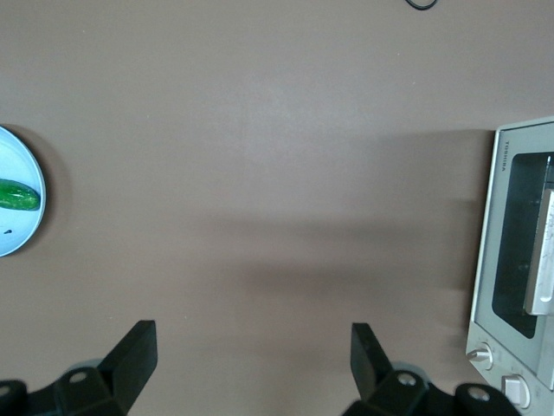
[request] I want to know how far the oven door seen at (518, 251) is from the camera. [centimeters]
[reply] 48.1 centimeters from the camera.
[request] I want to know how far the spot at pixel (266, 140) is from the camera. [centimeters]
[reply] 52.7 centimeters from the camera.
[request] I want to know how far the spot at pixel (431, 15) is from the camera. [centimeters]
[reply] 49.3 centimeters from the camera.
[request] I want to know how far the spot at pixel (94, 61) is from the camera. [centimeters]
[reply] 52.3 centimeters from the camera.
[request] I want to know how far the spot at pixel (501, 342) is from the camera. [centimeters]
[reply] 44.9 centimeters from the camera.
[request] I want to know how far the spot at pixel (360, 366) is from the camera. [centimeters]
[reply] 12.1 centimeters from the camera.
